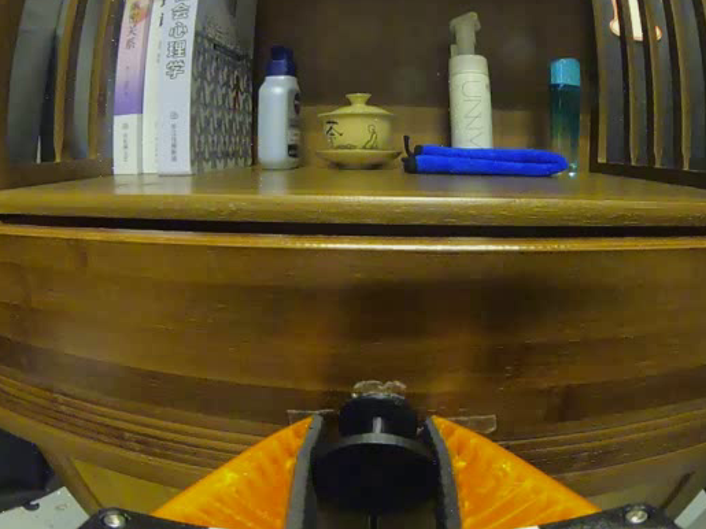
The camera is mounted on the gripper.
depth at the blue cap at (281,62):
38.7 centimetres
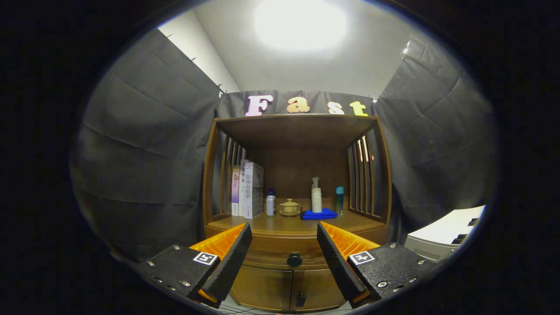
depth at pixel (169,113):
73.1 centimetres
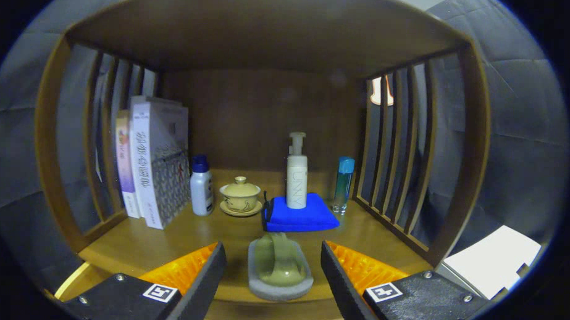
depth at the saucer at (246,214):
37.6 centimetres
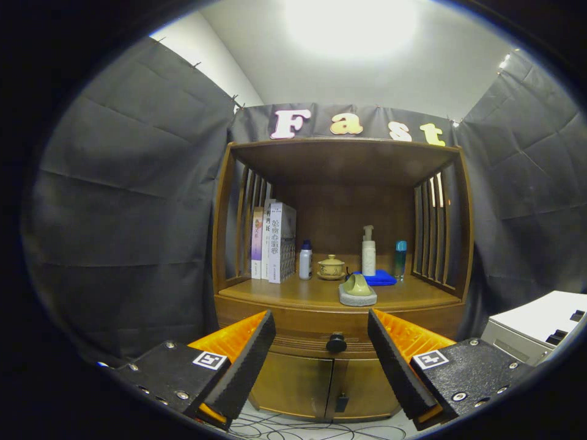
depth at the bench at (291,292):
43.9 centimetres
